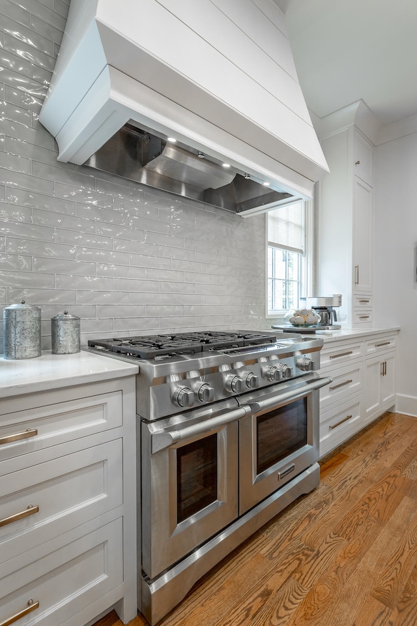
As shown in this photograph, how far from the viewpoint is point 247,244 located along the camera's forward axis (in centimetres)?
250

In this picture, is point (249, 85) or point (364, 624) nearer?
point (364, 624)

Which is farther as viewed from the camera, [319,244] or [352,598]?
[319,244]

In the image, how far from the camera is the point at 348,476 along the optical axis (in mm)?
2070

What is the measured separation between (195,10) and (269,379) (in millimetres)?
1675

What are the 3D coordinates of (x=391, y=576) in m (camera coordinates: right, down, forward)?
(0.77, 1.10, 1.30)

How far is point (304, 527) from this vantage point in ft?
5.19

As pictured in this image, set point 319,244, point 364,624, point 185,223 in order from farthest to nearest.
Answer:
point 319,244
point 185,223
point 364,624

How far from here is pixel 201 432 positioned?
1157 millimetres

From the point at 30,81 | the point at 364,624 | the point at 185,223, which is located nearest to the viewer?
the point at 364,624

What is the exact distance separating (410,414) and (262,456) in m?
2.62

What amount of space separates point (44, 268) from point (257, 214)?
1.53 m

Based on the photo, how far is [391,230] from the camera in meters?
3.44

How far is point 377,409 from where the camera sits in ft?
9.77

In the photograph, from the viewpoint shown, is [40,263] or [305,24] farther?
[305,24]

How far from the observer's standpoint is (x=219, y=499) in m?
1.29

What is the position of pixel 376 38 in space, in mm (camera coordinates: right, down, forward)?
(1224, -2004, 2268)

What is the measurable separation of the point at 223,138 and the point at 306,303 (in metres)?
1.96

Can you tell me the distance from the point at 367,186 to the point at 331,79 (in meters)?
1.18

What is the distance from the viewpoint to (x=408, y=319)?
3.32 m

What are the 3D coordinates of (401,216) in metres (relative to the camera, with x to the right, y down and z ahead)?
(2.09, -1.04, 3.38)

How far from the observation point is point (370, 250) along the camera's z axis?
3.47 meters

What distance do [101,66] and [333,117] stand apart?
291 centimetres
